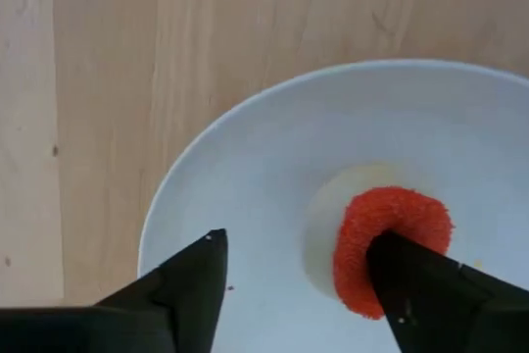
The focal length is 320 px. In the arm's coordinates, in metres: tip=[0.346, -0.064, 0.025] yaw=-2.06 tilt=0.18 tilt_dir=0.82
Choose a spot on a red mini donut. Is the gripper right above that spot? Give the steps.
Red mini donut: at (363, 227)
Going straight down, the gripper lands at: (299, 208)
Error right in the picture ~ 0.022 m
Error up in the picture ~ 0.007 m, after correcting for the viewing angle (in raw pixels, the point is below the landing spot)
Picture right, in the arm's axes = (cos(yaw), sin(yaw)) = (cos(-2.06), sin(-2.06)) = (-0.470, -0.883)
Picture up, in the arm's axes = (-sin(yaw), cos(yaw)) = (0.883, -0.470)
Move = error right * picture right + error up * picture up = 0.022 * (-0.470, -0.883) + 0.007 * (0.883, -0.470) = (-0.004, -0.023) m
New position = tip + move = (0.346, -0.064) + (-0.004, -0.023) = (0.342, -0.087) m
Length of the move = sqrt((-0.004)**2 + (-0.023)**2) = 0.023 m
Lined up (within 0.02 m)? 0.023 >= 0.02, so no
